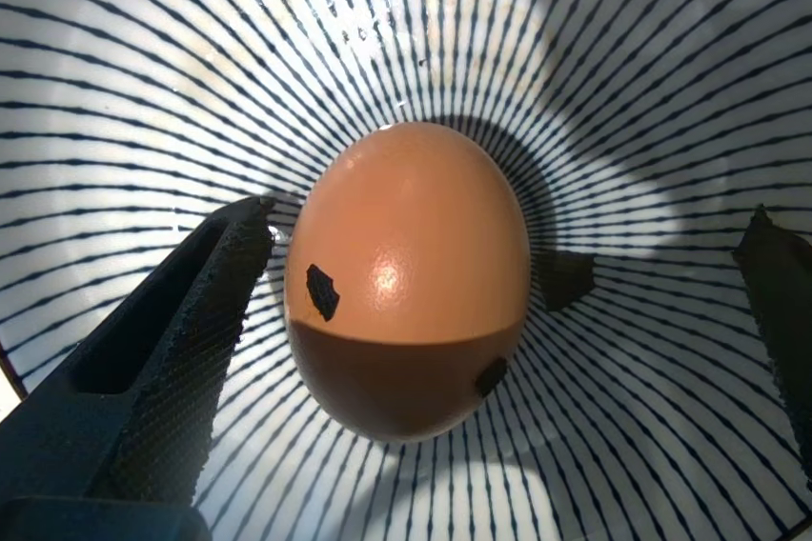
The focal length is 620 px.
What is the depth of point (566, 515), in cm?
14.4
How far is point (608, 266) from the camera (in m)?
0.130
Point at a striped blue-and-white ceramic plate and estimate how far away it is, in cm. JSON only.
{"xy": [119, 59], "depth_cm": 11.1}
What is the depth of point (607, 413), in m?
0.142
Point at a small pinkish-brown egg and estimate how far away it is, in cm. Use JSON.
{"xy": [409, 279], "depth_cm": 8.7}
